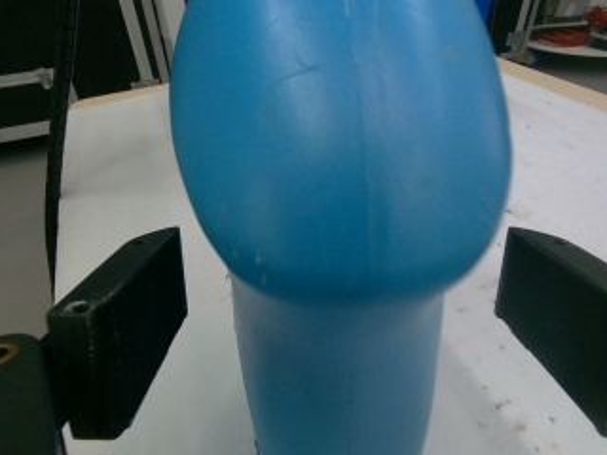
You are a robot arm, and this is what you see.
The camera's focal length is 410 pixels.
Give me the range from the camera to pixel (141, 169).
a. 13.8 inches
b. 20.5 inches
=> a
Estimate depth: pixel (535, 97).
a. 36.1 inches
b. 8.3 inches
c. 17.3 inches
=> c
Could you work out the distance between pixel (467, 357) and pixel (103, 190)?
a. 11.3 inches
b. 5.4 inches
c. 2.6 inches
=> a
